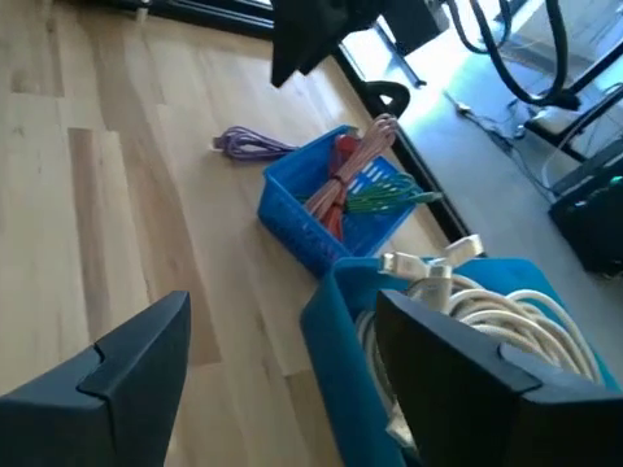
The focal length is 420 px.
Please report the left/right offset of the small blue basket at column 297, row 174 from the gripper. Tell me briefly.
Estimate: 34mm to the right.
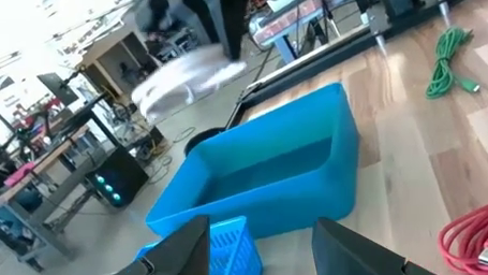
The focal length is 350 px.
Please report the left/right offset of the blue basket at column 235, row 258 from the gripper. Tell me briefly.
Estimate: 10mm to the left.
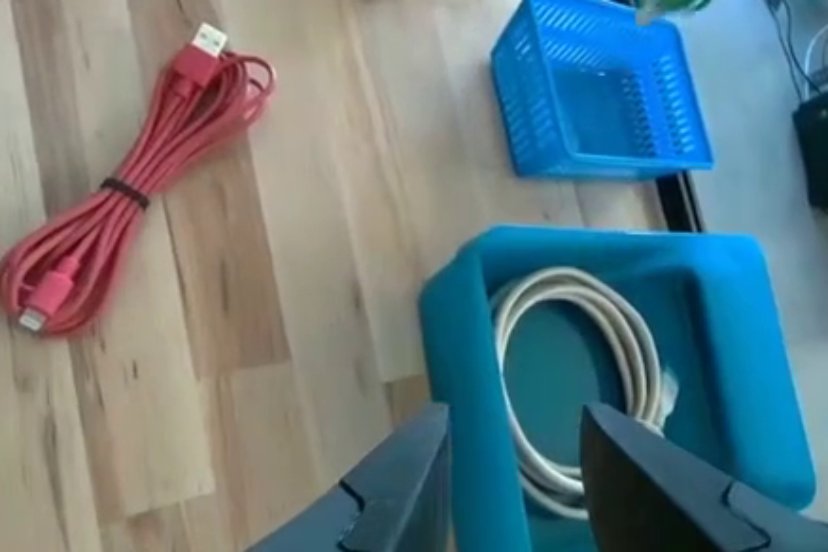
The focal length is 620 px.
Please report the left/right offset of the small blue basket at column 590, row 69 from the gripper. Tell me briefly.
Estimate: 80mm to the right.
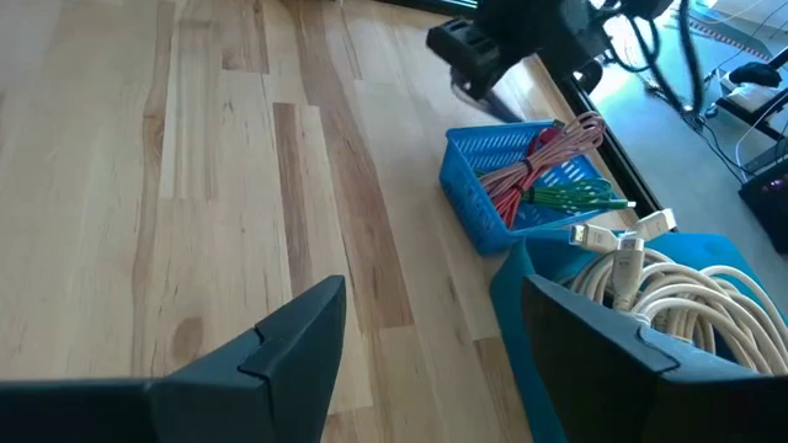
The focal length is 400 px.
Please report the left/right offset of the small blue basket at column 485, row 148 from the gripper. Tell me briefly.
Estimate: 69mm to the right.
